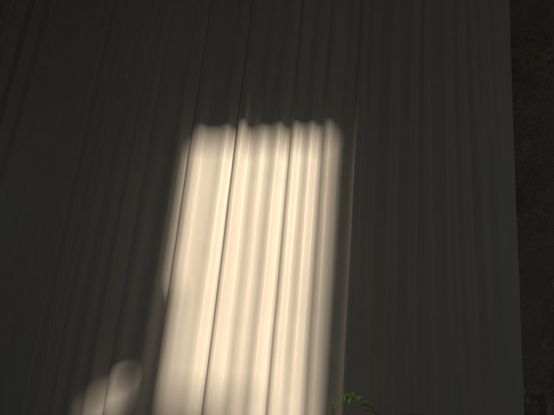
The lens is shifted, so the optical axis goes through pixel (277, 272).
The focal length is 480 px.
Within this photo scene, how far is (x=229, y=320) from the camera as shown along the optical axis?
510cm

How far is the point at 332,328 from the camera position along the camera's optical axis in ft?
15.8

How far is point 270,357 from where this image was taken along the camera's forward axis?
16.1 ft

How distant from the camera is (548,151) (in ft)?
16.2

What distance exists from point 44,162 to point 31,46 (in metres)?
1.91

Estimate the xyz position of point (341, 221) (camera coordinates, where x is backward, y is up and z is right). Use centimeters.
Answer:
(-509, 54, 69)

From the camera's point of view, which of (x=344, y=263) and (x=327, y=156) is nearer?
(x=344, y=263)

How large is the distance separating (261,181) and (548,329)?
3302 mm

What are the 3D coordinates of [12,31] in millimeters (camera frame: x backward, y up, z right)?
(-6964, 3521, -3871)

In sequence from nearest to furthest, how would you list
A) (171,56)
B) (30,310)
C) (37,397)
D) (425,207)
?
(425,207) < (37,397) < (30,310) < (171,56)

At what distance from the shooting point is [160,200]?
5.64 metres

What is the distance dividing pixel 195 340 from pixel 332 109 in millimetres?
3016

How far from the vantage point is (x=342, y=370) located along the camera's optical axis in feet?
15.1

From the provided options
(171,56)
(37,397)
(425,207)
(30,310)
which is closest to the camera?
(425,207)

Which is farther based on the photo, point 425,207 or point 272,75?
point 272,75

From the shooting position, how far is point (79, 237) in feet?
18.9

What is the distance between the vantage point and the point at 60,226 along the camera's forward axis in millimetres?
5761

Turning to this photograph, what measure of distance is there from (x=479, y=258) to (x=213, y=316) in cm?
279

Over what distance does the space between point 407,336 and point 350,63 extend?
324cm

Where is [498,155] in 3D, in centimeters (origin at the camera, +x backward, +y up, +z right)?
(-490, 120, 228)

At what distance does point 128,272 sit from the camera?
542cm

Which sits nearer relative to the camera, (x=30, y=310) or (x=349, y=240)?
(x=349, y=240)

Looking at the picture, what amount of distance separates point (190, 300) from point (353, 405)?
205 cm
